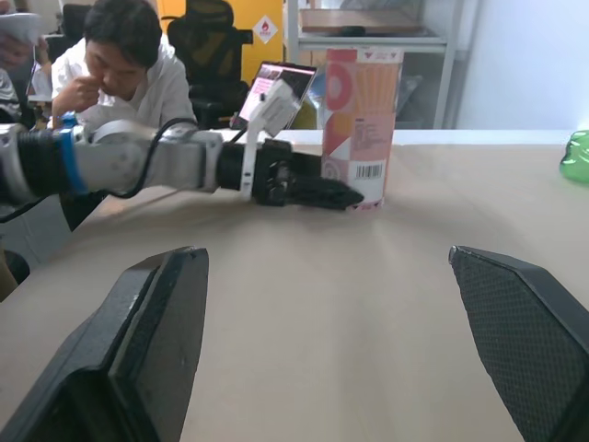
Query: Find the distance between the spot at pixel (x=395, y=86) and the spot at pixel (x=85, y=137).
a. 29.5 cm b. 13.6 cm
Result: a
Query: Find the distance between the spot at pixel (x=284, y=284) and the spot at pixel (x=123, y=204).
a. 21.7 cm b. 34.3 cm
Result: a
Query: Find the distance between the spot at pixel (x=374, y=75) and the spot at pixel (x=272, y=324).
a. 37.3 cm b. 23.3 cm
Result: b
